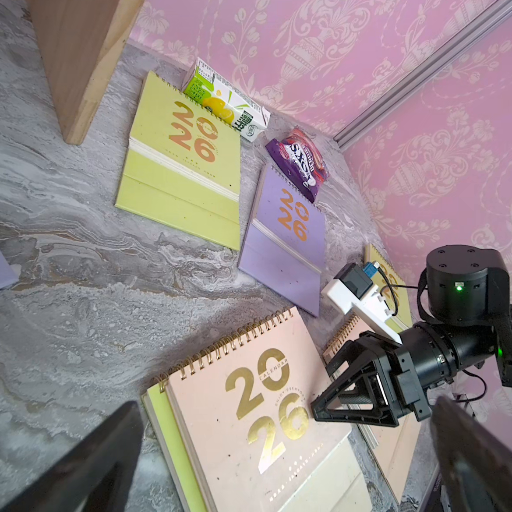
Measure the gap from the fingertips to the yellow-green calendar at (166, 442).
I estimate 18.9 cm.

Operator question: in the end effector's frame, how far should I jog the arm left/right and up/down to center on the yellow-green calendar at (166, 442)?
The gripper should go 9.5 cm left and 14.4 cm down.

